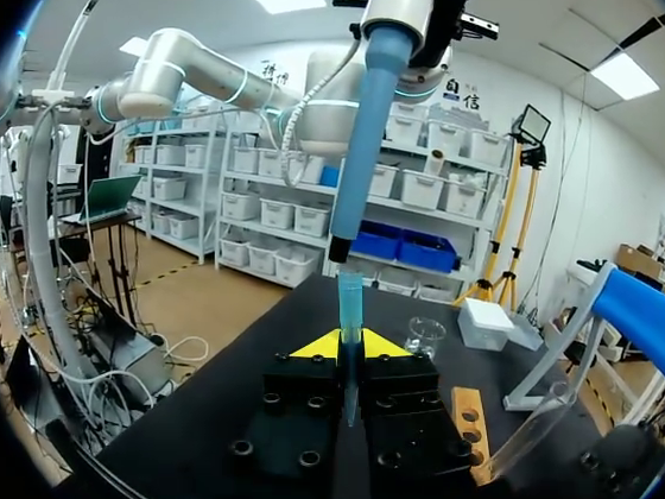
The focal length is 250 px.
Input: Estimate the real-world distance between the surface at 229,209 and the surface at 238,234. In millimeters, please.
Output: 453 mm.
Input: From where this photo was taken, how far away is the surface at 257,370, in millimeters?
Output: 340 mm.
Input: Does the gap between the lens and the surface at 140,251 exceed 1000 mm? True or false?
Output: True.
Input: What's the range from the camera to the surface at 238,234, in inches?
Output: 100.3 in.
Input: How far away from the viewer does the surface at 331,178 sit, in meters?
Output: 1.885 m.
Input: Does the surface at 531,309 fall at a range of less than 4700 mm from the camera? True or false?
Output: True.
